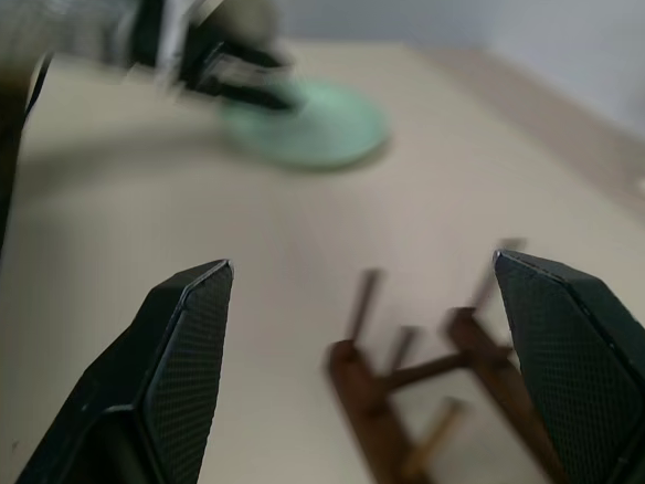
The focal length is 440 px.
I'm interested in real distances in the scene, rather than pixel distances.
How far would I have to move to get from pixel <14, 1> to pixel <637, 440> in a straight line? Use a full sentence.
The straight-line distance between pixel <14, 1> and pixel <637, 440> is 402 mm.
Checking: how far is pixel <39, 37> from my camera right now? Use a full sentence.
The distance from the camera to pixel <39, 37> comes out to 314 mm.
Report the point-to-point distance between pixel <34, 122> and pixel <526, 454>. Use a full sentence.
From pixel <34, 122> to pixel <526, 454> it is 551 mm.
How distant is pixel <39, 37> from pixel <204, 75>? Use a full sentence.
The straight-line distance between pixel <204, 75> and pixel <39, 37> is 118 mm.
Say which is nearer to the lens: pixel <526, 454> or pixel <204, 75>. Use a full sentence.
Of pixel <526, 454> and pixel <204, 75>, the camera is closer to pixel <526, 454>.
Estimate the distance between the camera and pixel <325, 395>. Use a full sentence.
Measured from the camera, pixel <325, 395> is 281 mm away.
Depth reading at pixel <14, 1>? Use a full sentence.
From the lens, pixel <14, 1> is about 300 mm away.
